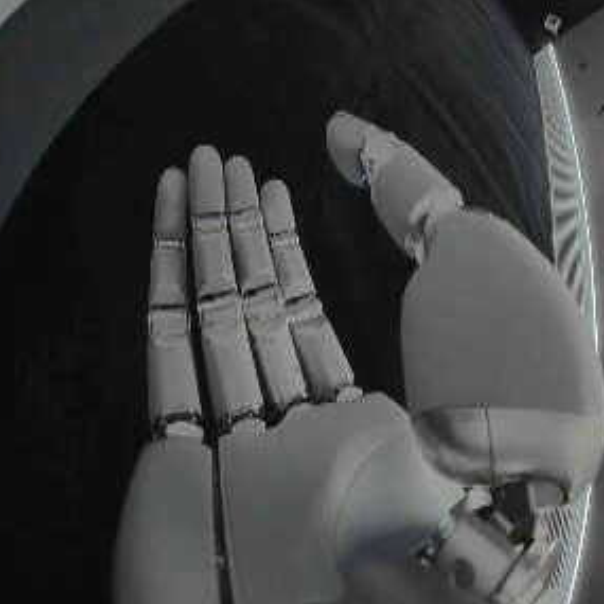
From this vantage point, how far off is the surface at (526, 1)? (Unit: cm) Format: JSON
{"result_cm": 101}

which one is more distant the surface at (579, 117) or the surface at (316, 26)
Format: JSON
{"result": "surface at (579, 117)"}

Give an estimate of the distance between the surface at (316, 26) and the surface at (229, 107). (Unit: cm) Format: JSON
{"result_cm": 32}

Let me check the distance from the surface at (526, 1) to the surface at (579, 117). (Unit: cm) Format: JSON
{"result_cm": 81}

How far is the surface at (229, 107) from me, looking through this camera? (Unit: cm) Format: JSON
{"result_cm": 53}

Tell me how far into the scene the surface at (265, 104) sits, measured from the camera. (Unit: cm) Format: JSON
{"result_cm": 55}

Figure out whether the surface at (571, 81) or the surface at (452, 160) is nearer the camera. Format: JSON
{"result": "surface at (452, 160)"}

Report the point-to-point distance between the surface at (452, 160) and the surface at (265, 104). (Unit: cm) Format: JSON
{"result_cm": 60}

